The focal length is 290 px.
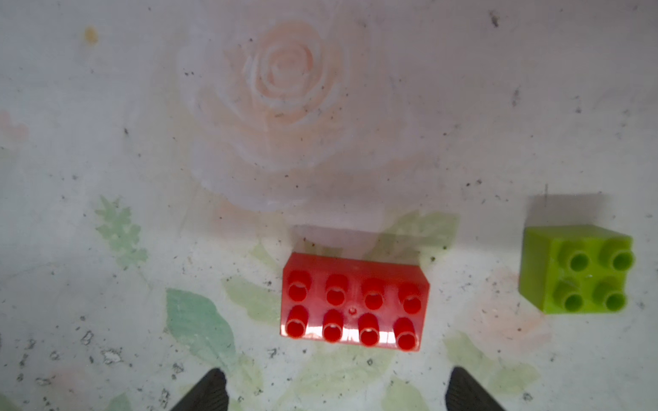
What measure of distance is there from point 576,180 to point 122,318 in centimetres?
23.6

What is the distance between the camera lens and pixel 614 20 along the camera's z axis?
0.116m

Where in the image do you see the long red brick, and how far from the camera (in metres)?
[352,302], 0.125 metres

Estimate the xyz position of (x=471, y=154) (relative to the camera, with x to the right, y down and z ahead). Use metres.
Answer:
(0.065, -0.021, 0.129)

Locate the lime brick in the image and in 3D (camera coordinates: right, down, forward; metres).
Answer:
(576, 269), at (0.101, 0.024, 0.113)

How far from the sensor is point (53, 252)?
0.152 m

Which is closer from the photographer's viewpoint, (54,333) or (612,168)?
(612,168)

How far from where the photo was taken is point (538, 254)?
12.3 cm

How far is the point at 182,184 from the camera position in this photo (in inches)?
5.55

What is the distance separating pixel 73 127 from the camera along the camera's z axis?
14.0 cm

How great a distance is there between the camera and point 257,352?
15.4cm

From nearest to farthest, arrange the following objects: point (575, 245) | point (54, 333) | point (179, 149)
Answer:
point (575, 245)
point (179, 149)
point (54, 333)

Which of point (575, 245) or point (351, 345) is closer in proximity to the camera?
point (575, 245)

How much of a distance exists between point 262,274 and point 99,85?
0.111 meters

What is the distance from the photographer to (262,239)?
143 millimetres

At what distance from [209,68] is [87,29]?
56 millimetres

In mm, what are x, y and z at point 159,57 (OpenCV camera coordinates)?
(-75, -61, 132)

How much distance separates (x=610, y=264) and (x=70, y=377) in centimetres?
27.6

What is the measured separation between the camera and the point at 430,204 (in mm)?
134
